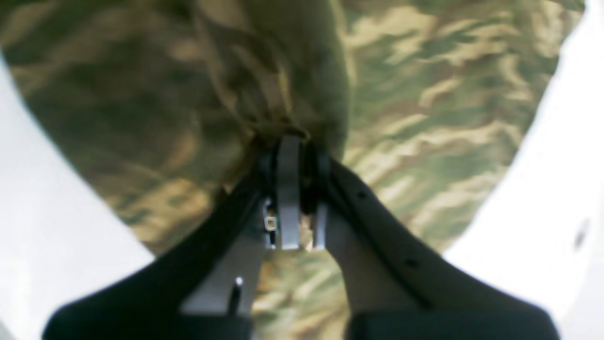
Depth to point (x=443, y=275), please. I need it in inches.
roughly 2.2 inches
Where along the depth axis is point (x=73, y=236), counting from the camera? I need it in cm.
roughly 13.4 centimeters
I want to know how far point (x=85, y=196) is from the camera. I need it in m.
roughly 0.128 meters
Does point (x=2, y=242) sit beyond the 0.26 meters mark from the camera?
no
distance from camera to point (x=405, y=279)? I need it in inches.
roughly 2.1 inches
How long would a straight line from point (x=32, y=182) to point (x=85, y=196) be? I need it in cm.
roughly 2.3 centimeters
